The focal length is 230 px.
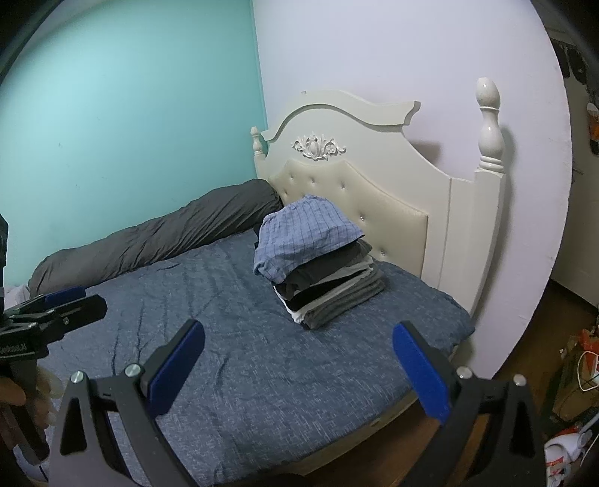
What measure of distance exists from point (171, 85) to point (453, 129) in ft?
4.961

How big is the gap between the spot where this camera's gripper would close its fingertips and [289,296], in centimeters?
36.4

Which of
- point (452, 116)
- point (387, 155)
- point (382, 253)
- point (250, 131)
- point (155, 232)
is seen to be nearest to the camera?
point (452, 116)

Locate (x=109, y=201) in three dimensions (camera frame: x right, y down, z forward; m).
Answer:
(-1.186, -0.336, 1.043)

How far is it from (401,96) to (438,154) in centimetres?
21.4

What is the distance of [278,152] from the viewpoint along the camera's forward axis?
1.148 metres

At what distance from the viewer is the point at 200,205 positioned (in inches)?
45.88

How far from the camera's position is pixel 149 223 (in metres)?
1.108

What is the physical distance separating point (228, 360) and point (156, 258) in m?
0.808

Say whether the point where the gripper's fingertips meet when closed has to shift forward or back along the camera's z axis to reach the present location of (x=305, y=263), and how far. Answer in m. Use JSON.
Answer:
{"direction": "forward", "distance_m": 0.345}

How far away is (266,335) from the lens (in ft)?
1.869

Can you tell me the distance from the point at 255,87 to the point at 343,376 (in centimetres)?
165.4

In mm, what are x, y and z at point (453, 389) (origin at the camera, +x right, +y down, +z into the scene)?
(58, 50, 60)

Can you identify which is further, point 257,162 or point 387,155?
point 257,162

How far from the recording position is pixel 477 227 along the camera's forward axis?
39.9cm

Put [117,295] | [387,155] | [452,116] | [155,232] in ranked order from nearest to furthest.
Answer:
[452,116]
[387,155]
[117,295]
[155,232]

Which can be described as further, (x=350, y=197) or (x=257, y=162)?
(x=257, y=162)

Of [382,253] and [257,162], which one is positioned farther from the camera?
[257,162]

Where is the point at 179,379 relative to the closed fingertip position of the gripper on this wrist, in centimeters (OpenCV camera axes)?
(-5.5, 1.9, -4.8)

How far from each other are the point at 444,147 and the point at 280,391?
2.361ft

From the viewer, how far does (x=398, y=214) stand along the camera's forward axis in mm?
604

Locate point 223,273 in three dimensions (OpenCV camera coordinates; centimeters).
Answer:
(-30.5, 7.6, 89.6)

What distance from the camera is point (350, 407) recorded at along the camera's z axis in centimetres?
34.9

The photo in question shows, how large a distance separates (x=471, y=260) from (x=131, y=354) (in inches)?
38.54

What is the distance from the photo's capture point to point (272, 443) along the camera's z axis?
0.988ft

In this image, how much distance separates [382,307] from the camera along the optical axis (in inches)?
21.83

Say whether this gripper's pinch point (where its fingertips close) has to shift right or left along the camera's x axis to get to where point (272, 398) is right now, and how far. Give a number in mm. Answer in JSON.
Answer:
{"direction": "left", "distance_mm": 54}
